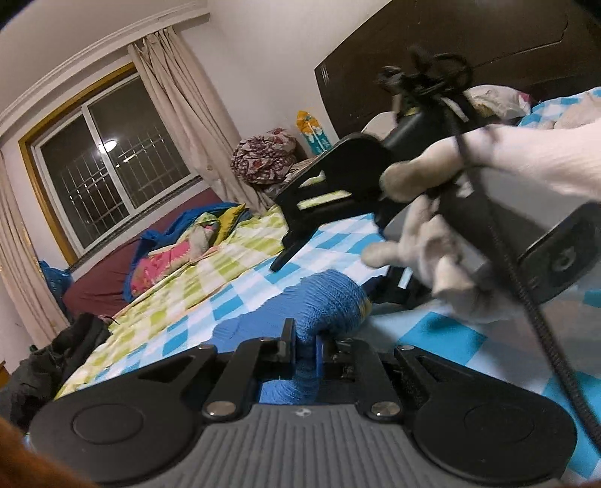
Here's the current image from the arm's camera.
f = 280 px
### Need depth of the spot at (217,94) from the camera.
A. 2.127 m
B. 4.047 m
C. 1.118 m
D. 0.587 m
A.

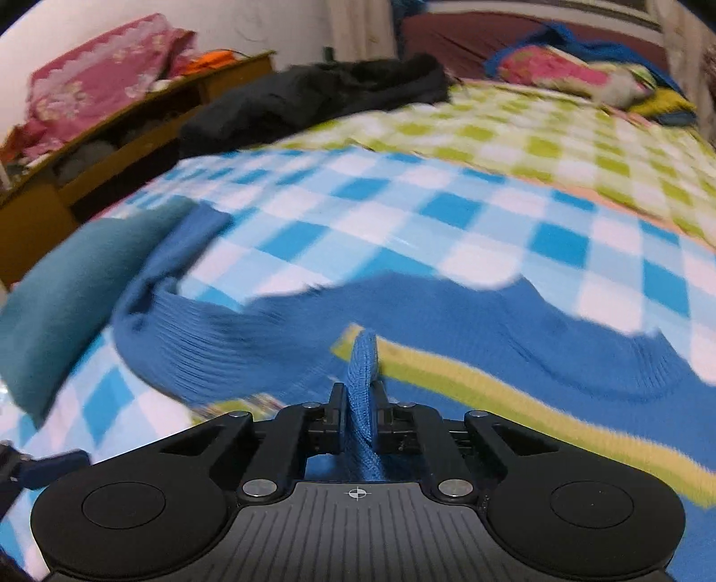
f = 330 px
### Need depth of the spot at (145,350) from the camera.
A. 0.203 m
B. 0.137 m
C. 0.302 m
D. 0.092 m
A.

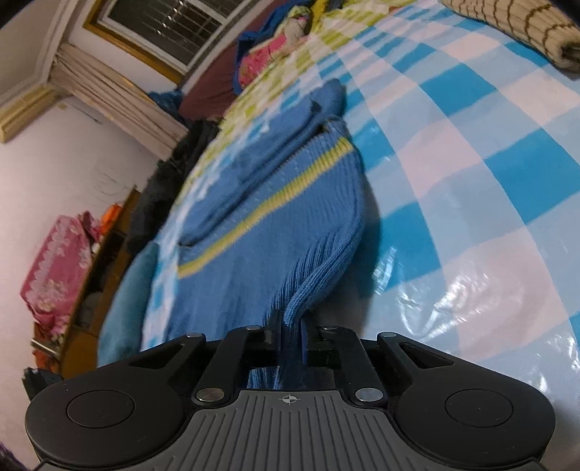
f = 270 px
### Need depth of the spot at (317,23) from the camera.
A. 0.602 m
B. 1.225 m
B.

